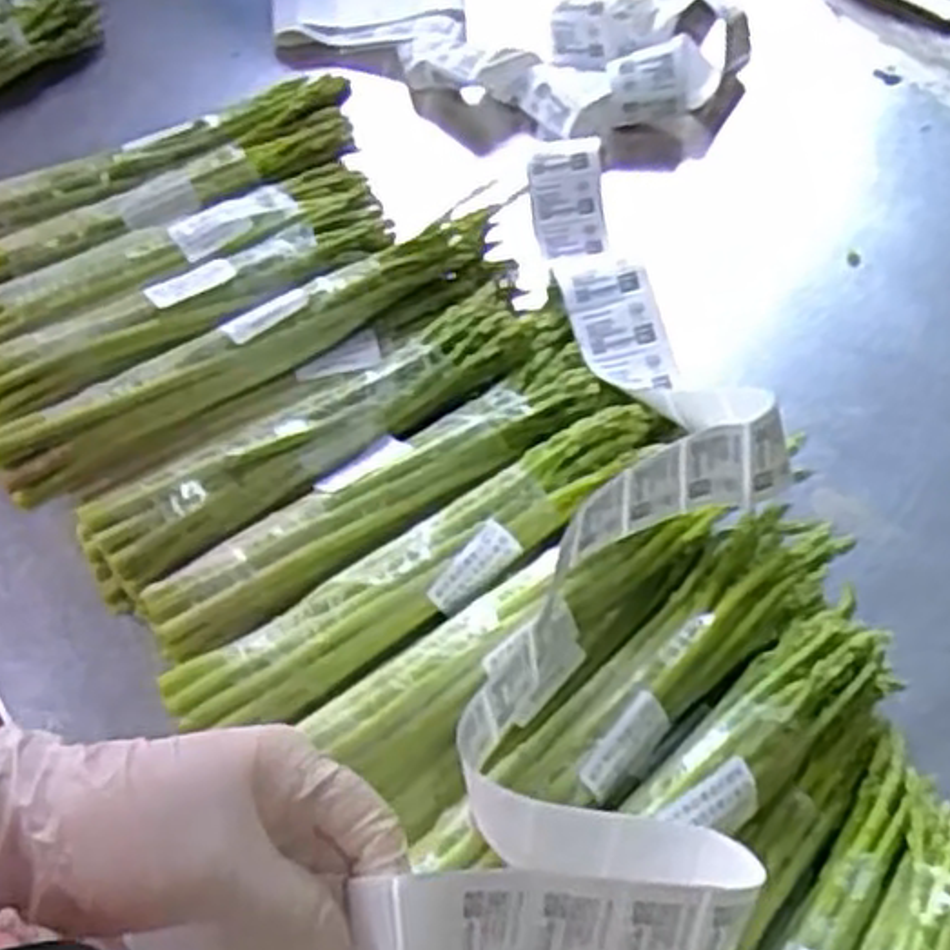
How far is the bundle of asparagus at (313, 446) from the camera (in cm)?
64.0
